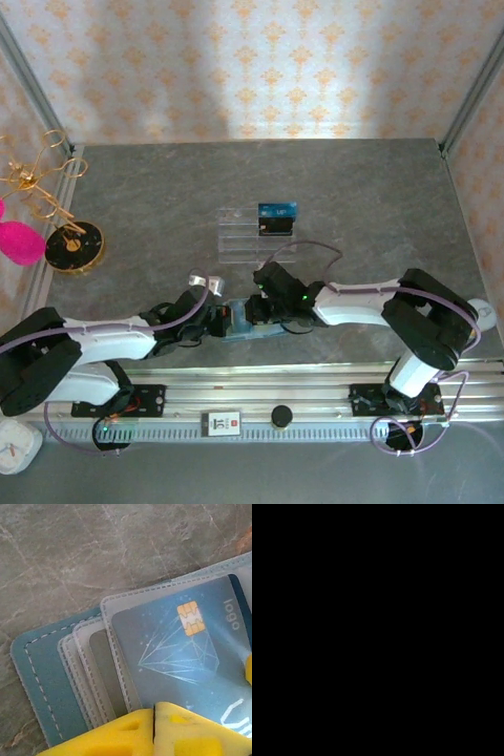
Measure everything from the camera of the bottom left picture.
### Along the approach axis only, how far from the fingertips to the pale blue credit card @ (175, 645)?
2.1 cm.

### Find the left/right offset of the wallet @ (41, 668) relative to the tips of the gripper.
Left: 3.5 cm.

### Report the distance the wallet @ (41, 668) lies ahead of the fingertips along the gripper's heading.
0.5 cm.

